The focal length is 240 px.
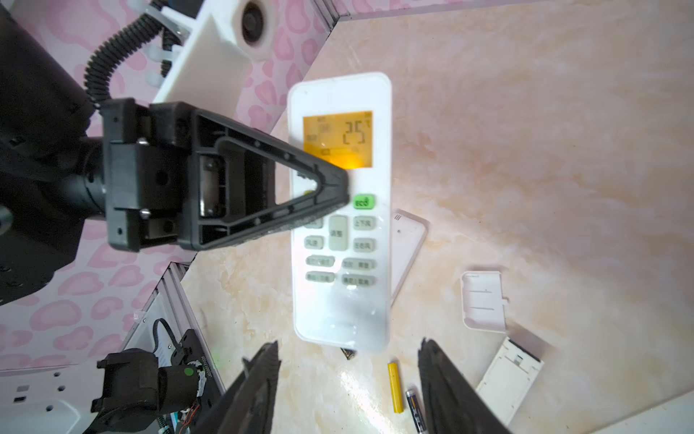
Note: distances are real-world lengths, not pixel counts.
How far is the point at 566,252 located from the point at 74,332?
0.90 meters

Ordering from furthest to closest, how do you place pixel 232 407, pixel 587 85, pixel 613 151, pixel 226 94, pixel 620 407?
pixel 587 85
pixel 613 151
pixel 620 407
pixel 226 94
pixel 232 407

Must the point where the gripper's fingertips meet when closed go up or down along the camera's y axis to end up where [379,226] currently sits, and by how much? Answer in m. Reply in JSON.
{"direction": "up", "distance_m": 0.046}

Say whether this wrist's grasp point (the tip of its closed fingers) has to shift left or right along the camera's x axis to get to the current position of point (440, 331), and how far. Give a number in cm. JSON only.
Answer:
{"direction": "right", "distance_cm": 10.5}

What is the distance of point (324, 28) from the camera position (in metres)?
0.66

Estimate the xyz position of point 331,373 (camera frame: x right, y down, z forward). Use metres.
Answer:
(-0.017, 0.188, 0.312)

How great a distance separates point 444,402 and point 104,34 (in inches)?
25.92

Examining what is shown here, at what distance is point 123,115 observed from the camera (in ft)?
0.34

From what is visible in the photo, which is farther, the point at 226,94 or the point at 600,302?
the point at 600,302

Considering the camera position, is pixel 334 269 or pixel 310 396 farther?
pixel 310 396

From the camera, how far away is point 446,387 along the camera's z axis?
69 mm

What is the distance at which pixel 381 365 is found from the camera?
0.28 m

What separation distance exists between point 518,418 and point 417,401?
8.8cm

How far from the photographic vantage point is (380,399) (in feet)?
0.90

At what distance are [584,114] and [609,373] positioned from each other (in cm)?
23.7

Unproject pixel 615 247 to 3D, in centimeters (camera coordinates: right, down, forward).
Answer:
(24.1, 2.5, 21.6)

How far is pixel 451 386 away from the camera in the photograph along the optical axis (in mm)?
69

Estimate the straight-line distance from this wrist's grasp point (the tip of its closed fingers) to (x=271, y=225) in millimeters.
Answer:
66

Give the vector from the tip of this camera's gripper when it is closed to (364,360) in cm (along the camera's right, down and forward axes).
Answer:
(2.5, 11.3, 20.3)

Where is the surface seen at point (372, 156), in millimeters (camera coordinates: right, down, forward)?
(14, -28, 119)

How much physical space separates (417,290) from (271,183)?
214 millimetres

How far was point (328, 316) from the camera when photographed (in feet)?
0.43

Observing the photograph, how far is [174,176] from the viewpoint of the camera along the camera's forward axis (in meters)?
0.12

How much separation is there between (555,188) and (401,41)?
363mm

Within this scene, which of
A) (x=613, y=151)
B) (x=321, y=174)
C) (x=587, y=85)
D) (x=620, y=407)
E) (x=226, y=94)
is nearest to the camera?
(x=321, y=174)

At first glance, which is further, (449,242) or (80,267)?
(80,267)

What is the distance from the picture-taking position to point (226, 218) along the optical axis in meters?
0.12
